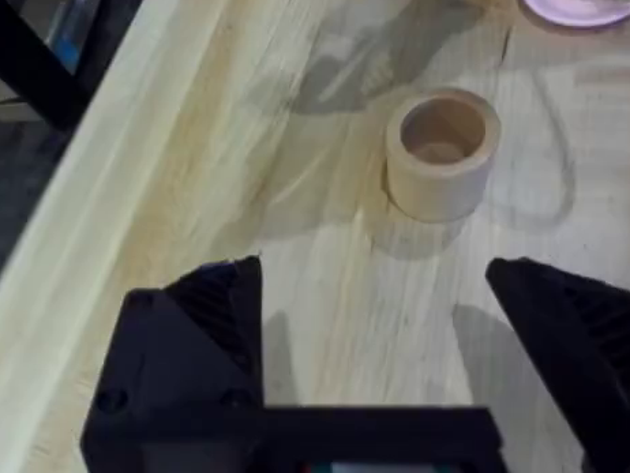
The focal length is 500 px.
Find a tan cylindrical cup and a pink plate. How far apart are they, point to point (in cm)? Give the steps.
Tan cylindrical cup: at (445, 126), depth ~ 29.3 cm
Pink plate: at (577, 10), depth ~ 33.5 cm
Difference across the image ~ 13.7 cm
Depth difference = 33.5 - 29.3 = 4.2 cm
Distance = sqrt(difference across the image**2 + depth difference**2) = sqrt(13.7**2 + 4.2**2) = 14.3 cm
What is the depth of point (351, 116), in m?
0.354
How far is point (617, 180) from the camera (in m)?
0.290
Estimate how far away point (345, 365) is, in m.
0.284
